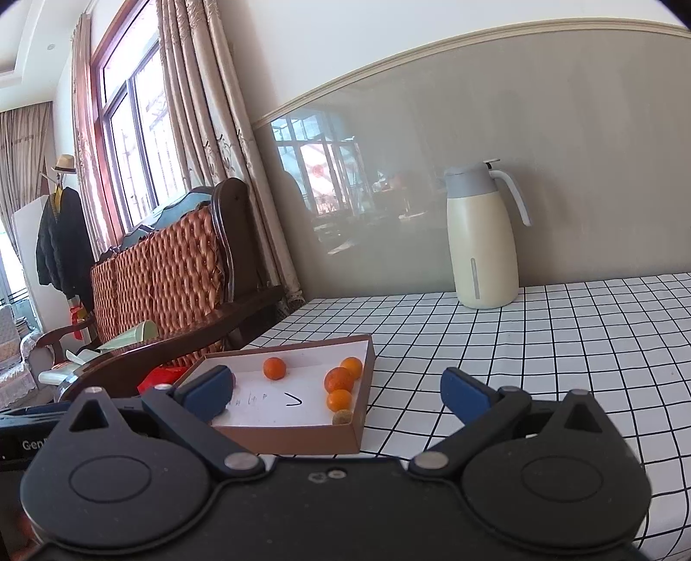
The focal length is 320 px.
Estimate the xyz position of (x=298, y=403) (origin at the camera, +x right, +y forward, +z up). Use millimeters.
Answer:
(-57, 444, -160)

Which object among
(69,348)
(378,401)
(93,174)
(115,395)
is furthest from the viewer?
(69,348)

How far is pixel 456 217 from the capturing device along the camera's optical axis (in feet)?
1.818

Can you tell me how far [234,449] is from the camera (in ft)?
0.194

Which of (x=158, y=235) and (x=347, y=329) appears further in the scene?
(x=158, y=235)

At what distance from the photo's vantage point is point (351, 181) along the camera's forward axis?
772 mm

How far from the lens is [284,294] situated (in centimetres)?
95.2

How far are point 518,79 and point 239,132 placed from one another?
745 mm

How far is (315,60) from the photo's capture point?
2.298ft

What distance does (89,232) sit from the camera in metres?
1.698

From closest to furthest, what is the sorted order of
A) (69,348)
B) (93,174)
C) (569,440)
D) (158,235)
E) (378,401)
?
(569,440) → (378,401) → (158,235) → (93,174) → (69,348)

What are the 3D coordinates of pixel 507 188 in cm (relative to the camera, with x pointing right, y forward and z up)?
(33.6, 55.3, 20.7)

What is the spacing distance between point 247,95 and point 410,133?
0.559m

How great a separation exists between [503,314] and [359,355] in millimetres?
273

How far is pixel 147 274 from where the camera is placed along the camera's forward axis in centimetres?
111.5

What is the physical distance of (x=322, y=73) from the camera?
2.316ft

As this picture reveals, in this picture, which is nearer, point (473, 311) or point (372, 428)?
point (372, 428)

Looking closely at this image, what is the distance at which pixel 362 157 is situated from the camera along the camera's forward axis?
28.90 inches

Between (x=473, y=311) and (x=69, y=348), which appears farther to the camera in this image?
(x=69, y=348)

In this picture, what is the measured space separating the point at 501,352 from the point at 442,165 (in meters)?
0.425

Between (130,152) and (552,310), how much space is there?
7.425 feet

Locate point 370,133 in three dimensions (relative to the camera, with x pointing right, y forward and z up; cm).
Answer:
(7.7, 69.8, 38.0)

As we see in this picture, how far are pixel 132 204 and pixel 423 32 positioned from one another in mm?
2030
